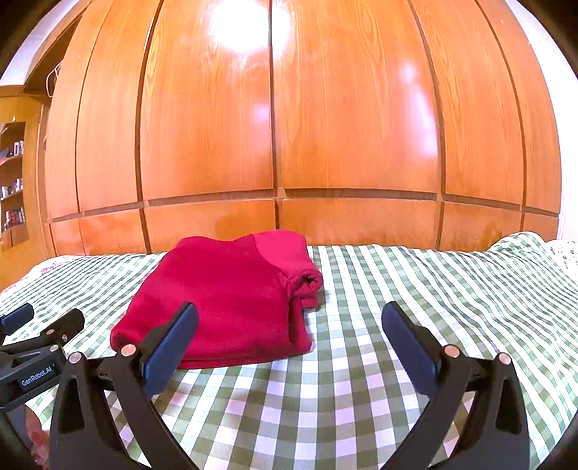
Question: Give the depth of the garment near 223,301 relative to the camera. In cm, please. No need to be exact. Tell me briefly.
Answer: 21 cm or so.

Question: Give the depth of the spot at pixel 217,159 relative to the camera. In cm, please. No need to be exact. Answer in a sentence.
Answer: Its depth is about 46 cm.

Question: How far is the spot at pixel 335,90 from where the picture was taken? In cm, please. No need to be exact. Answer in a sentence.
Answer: The depth is 38 cm.

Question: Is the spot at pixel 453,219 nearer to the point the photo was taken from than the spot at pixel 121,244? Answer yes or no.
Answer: yes

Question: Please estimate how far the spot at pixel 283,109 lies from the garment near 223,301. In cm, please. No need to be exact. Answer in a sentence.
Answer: It comes to 40 cm.

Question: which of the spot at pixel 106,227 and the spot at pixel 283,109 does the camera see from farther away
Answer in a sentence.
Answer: The spot at pixel 106,227 is farther.

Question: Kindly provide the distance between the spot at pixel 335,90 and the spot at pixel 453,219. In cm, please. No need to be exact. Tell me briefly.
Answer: Roughly 42 cm in a straight line.

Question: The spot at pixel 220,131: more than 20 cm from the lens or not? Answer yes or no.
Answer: yes

